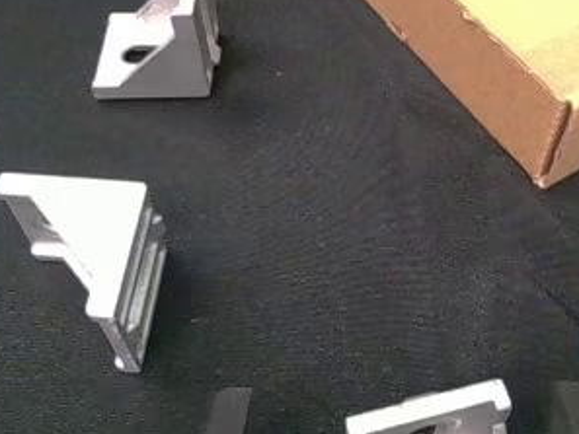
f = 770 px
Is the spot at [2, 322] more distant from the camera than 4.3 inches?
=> yep
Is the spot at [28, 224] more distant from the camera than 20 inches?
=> nope
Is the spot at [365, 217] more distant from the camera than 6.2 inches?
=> yep
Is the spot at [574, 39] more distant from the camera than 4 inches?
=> yep
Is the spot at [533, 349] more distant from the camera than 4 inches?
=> yep
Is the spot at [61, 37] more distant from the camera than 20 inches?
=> nope
